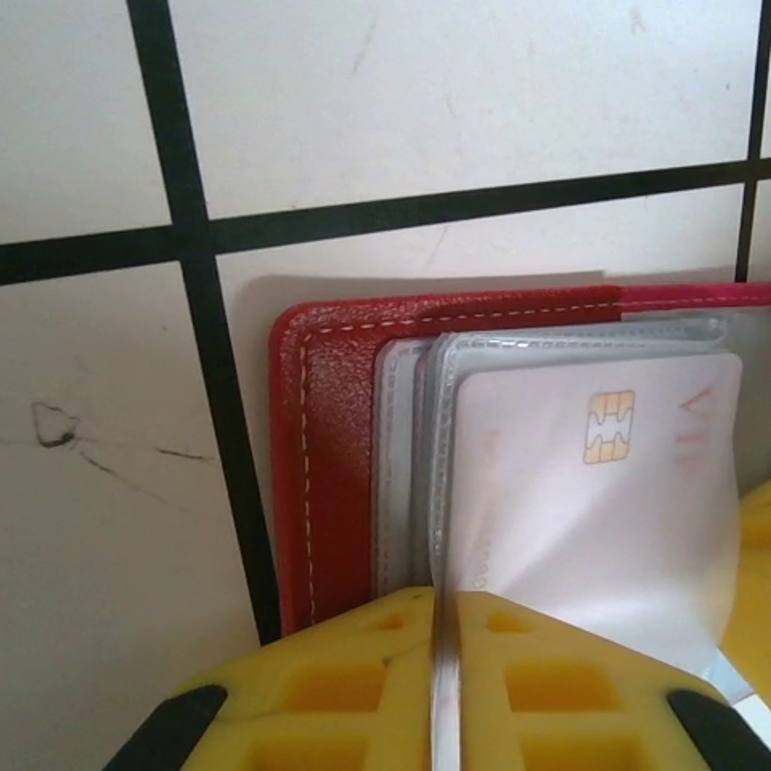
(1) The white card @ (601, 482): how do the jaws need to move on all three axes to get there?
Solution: 0.024m right, 0.015m up, 0.014m forward.
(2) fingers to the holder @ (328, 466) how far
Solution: 0.030m.
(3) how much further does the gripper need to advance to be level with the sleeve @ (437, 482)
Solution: 0.005m.
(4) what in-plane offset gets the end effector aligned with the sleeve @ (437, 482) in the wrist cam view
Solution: 0.001m left, 0.021m up.
